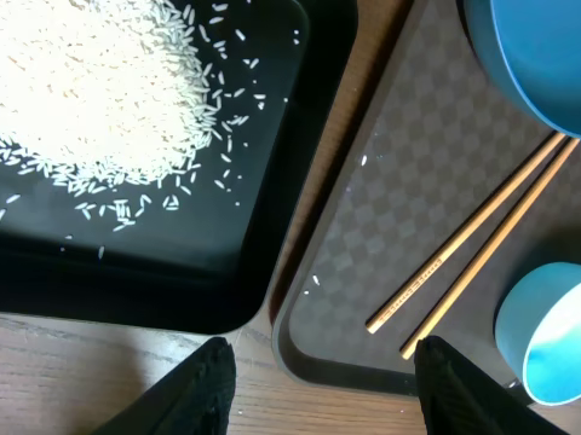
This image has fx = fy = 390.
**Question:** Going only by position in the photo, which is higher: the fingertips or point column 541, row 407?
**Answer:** the fingertips

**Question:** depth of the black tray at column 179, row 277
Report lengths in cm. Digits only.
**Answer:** 23.2

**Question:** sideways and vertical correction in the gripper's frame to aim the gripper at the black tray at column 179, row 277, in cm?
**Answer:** left: 8.3; down: 6.1

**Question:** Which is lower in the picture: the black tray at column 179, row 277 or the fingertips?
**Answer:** the fingertips

